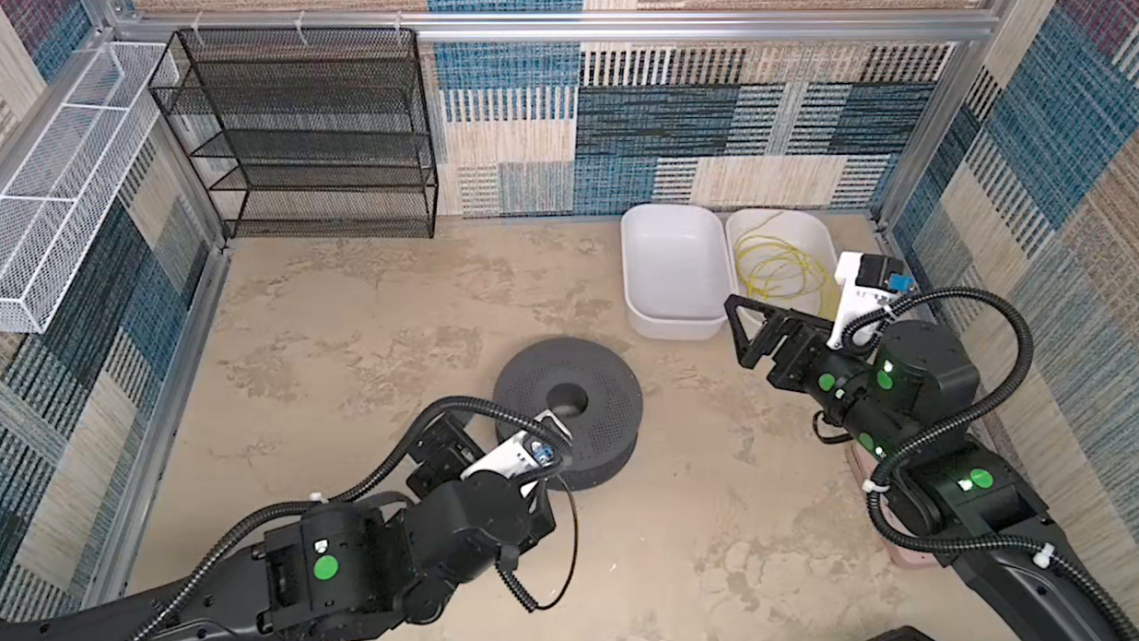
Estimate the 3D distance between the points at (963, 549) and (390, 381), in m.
0.73
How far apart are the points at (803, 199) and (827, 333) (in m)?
0.70
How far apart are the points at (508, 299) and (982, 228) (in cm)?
72.0
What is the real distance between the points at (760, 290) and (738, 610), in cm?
47.8
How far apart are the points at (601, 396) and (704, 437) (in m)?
0.16
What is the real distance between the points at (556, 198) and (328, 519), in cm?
85.7
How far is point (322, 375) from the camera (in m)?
1.04
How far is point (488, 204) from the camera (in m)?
1.25
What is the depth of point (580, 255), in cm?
119.2
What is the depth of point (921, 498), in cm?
52.4
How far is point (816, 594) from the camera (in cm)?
83.7
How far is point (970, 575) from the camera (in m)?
0.51
